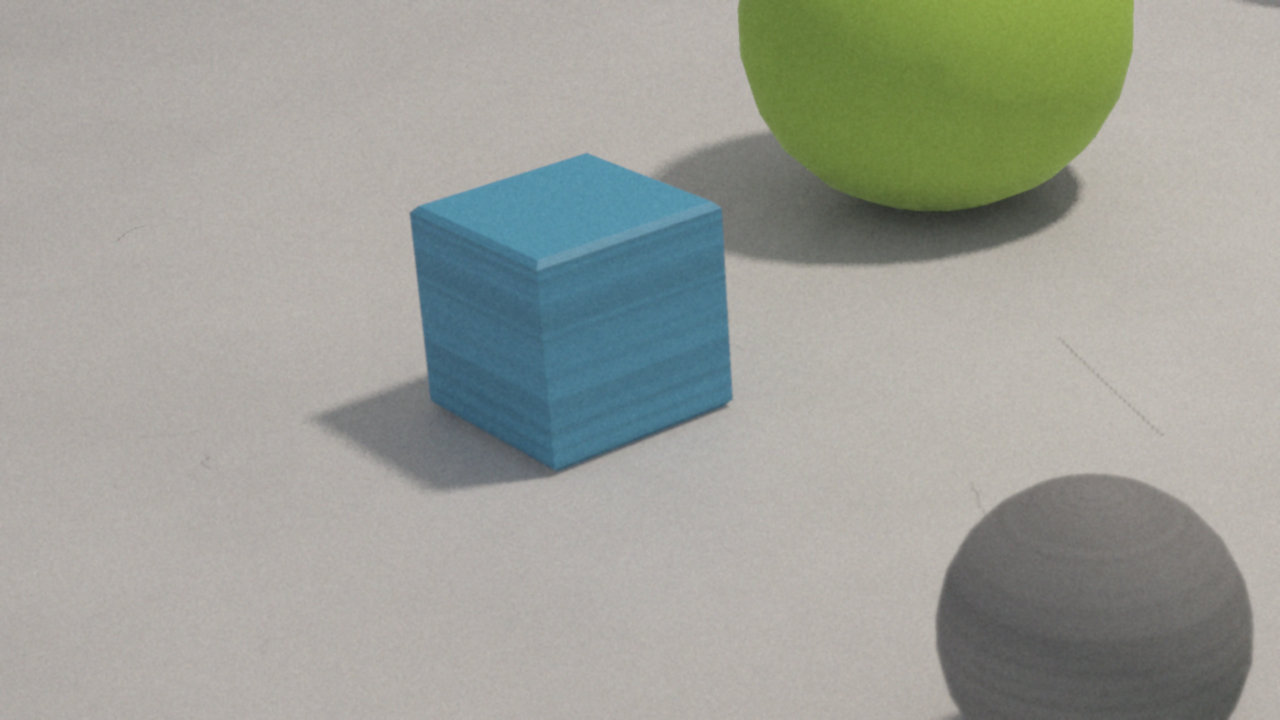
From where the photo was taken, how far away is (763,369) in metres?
0.472

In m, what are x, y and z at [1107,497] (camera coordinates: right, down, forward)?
(0.061, 0.018, 0.328)

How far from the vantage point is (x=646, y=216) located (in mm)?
438

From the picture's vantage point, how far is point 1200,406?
44.6 cm

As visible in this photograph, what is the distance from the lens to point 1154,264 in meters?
0.506

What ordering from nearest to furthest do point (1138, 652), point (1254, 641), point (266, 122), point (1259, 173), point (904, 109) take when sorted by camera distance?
1. point (1138, 652)
2. point (1254, 641)
3. point (904, 109)
4. point (1259, 173)
5. point (266, 122)

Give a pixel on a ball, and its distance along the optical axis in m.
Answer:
[1094, 608], 0.318 m

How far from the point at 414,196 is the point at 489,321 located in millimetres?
137

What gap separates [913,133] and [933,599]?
141mm

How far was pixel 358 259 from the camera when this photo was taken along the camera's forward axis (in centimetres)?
53.8

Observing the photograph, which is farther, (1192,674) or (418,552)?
(418,552)

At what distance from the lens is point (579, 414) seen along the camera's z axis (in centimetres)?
43.7

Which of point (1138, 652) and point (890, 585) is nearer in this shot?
point (1138, 652)

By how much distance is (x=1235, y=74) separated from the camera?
0.610 m

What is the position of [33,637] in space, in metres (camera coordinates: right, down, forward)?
(-0.096, 0.044, 0.399)

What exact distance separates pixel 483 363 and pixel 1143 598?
0.525ft

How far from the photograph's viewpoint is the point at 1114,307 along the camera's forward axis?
0.488 meters

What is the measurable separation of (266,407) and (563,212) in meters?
0.073
